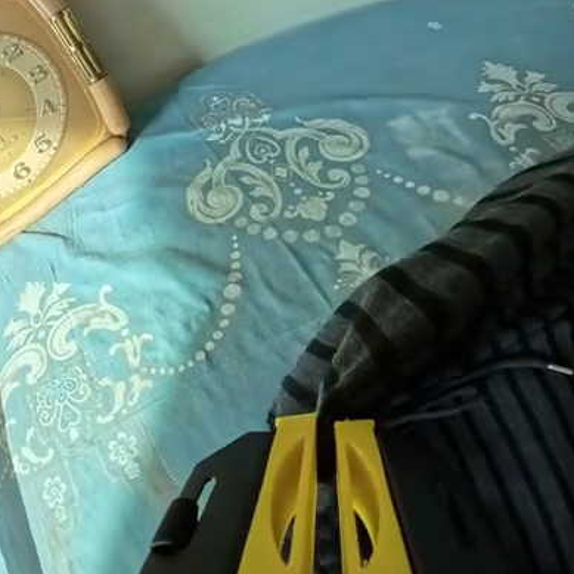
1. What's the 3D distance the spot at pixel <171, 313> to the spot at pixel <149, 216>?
Approximately 0.206 m
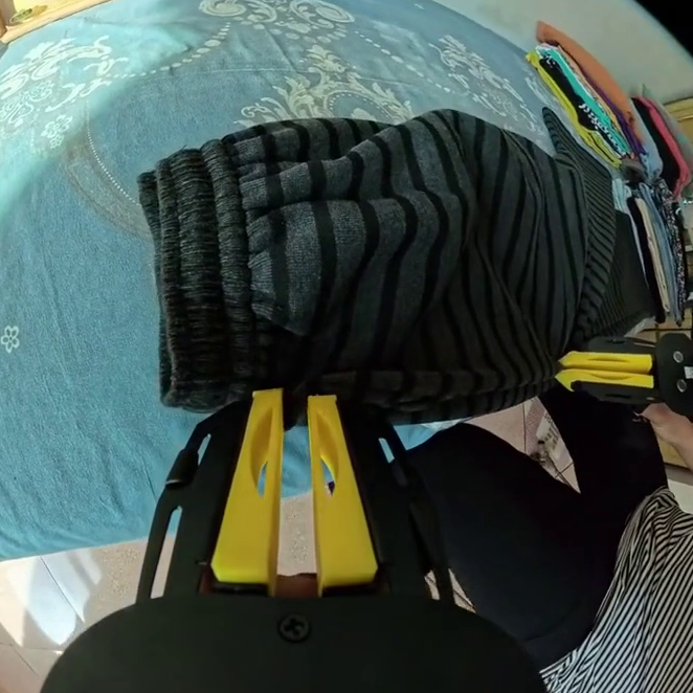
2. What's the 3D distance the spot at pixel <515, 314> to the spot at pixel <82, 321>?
Approximately 0.509 m
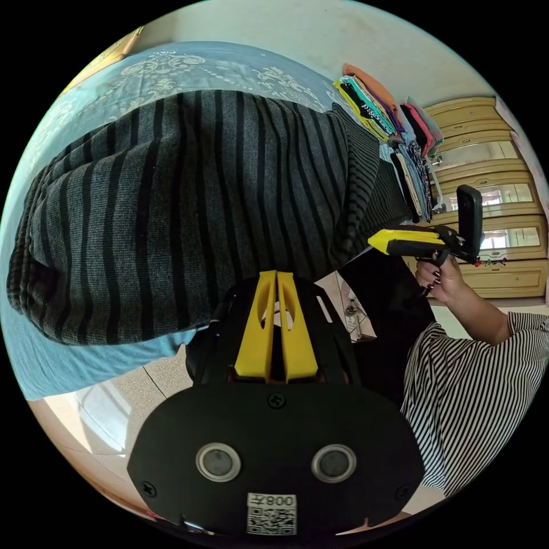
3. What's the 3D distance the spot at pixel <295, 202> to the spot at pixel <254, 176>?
Approximately 0.087 m
